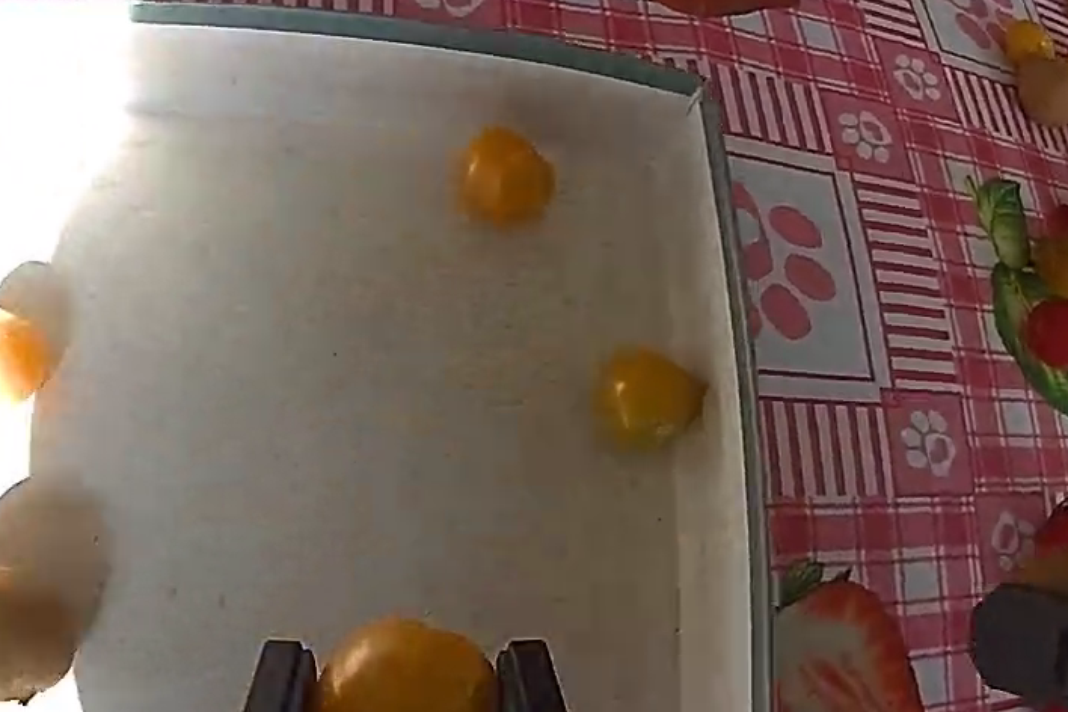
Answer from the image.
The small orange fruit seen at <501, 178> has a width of 0.02 metres.
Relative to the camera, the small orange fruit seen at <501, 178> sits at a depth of 0.20 metres.
